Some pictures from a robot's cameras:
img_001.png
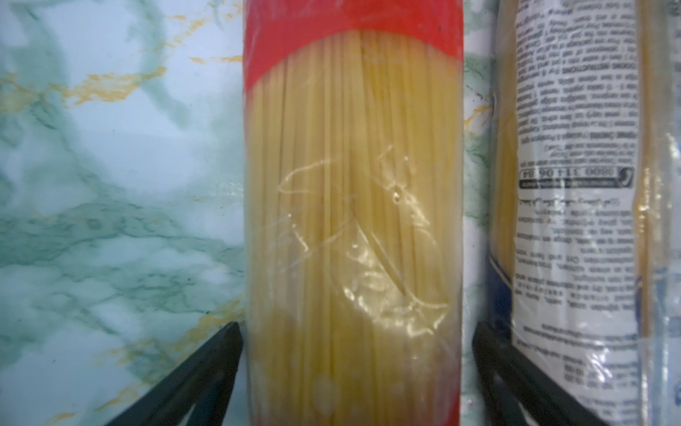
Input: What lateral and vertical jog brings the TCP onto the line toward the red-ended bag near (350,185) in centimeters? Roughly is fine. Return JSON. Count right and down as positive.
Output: {"right_cm": 0, "down_cm": -6}
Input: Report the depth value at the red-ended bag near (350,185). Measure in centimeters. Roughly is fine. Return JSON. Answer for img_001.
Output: {"estimate_cm": 7}
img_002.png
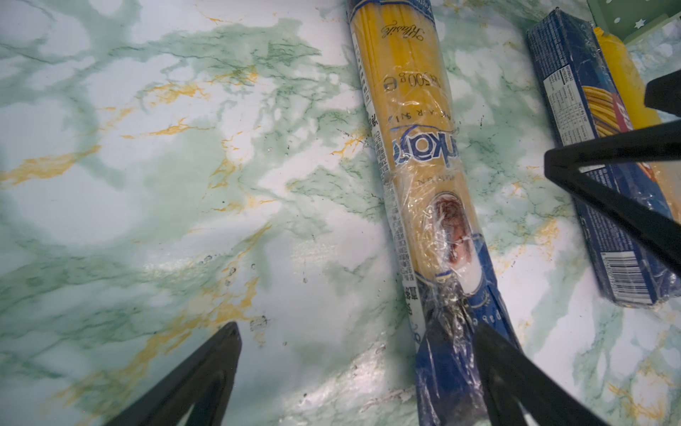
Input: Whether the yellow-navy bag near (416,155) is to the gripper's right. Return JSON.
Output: {"estimate": true}
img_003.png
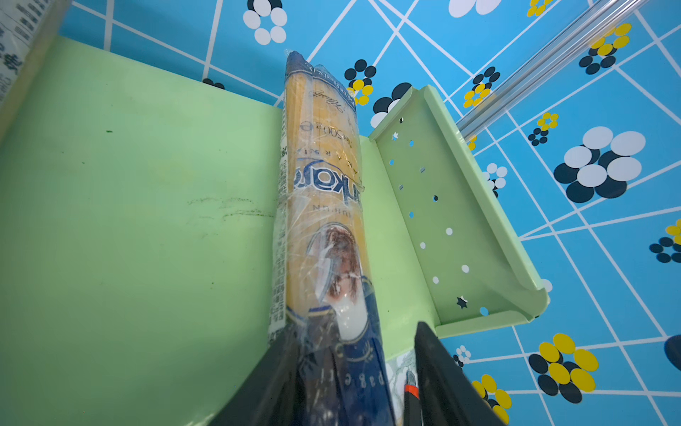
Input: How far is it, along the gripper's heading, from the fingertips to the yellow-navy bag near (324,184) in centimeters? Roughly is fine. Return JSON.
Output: {"estimate_cm": 6}
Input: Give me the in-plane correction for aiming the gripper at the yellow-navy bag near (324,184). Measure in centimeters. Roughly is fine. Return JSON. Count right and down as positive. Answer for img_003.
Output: {"right_cm": -1, "down_cm": -4}
